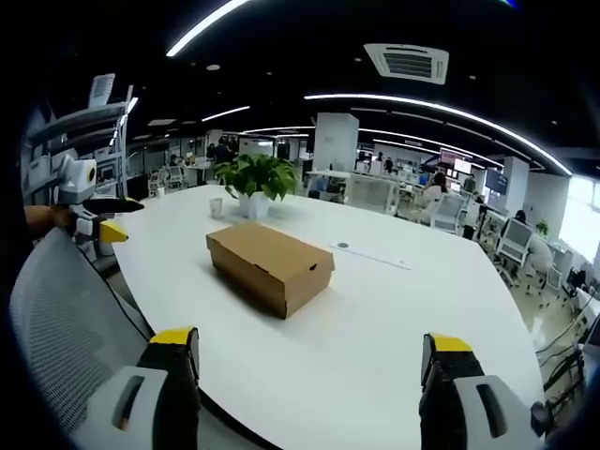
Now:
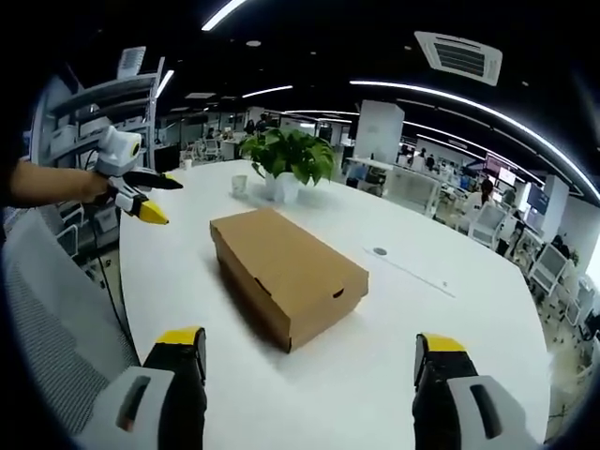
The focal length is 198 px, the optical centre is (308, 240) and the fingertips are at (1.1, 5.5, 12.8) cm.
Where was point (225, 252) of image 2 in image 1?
[222, 255]
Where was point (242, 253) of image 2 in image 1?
[239, 251]
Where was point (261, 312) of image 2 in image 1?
[259, 292]
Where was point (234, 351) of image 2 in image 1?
[241, 323]
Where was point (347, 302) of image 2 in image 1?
[321, 276]
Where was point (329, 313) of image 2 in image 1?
[310, 286]
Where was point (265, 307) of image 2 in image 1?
[263, 286]
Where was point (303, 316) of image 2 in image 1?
[293, 283]
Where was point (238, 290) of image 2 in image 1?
[237, 282]
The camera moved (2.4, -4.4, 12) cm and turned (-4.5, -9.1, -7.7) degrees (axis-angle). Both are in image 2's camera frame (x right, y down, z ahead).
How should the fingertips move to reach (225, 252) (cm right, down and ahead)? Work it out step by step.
In image 1: (222, 255)
Lens distortion: small
Corrected for the turn = (222, 255) rotated by (4.5, 9.1, 7.7) degrees = (257, 230)
Shift in x = 257 - 225 = 32 px
Pixels from centre = 257 - 308 = -51 px
Depth = (focal length · move right - pixels from centre · move ahead) / shift = (198 · 2.4 - (-51) · 12) / 32 = (475.2 - (-612)) / 32 = 1087.2 / 32 = 34.0 cm
Right of the camera ≈ -15.3 cm
Down from the camera ≈ 2.2 cm
From the fingertips = (right, down, depth) - fingertips = (-15.3, 2.2, 34.0) - (1.1, 5.5, 12.8) = (-16.4, -3.3, 21.2) cm
If I closed now, would that point be between the fingertips? no
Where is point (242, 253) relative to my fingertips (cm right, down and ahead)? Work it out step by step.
In image 1: (239, 251)
Lens distortion: small
Corrected for the turn = (239, 251) rotated by (4.5, 9.1, 7.7) degrees = (273, 228)
Shift in x = 273 - 242 = 31 px
Pixels from centre = 273 - 308 = -35 px
Depth = (focal length · move right - pixels from centre · move ahead) / shift = (198 · 2.4 - (-35) · 12) / 31 = (475.2 - (-420)) / 31 = 895.2 / 31 = 28.9 cm
Right of the camera ≈ -10.1 cm
Down from the camera ≈ 2.0 cm
From the fingertips = (right, down, depth) - fingertips = (-10.1, 2.0, 28.9) - (1.1, 5.5, 12.8) = (-11.2, -3.5, 16.1) cm
If I closed now, would that point be between the fingertips? no
